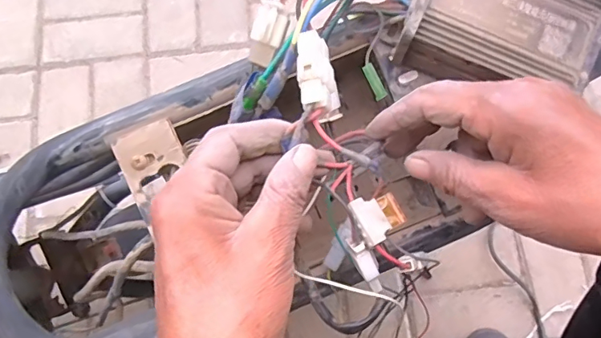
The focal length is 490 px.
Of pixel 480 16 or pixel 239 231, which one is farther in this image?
pixel 480 16

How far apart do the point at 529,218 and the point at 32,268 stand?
0.591 metres

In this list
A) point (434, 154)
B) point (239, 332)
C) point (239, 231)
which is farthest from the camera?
point (434, 154)

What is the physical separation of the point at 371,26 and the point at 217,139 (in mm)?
140

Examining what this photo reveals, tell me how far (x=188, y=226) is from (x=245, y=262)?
0.028 m

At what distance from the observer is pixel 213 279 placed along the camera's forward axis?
20.5 cm

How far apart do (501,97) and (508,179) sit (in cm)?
3.8

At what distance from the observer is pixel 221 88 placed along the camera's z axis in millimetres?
316

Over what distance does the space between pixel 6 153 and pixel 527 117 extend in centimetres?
92.8

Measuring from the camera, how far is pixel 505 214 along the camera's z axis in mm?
220

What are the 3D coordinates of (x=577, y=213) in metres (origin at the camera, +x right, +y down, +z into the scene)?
(0.117, 0.019, 0.198)

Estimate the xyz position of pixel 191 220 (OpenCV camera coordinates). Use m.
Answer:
(-0.046, 0.022, 0.209)

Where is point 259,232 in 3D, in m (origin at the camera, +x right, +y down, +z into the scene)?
(-0.018, 0.029, 0.219)

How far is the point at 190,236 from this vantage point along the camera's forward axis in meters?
0.208

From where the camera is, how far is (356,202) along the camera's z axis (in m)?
0.260

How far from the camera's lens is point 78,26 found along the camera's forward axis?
989 mm

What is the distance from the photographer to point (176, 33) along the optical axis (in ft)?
3.166

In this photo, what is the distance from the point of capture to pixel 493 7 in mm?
271

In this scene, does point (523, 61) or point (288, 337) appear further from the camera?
point (288, 337)

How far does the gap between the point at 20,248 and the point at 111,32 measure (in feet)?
1.679

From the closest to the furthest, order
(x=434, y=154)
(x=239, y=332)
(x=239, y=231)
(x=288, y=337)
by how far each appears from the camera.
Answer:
(x=239, y=332)
(x=239, y=231)
(x=434, y=154)
(x=288, y=337)

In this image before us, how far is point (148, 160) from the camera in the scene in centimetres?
31.4
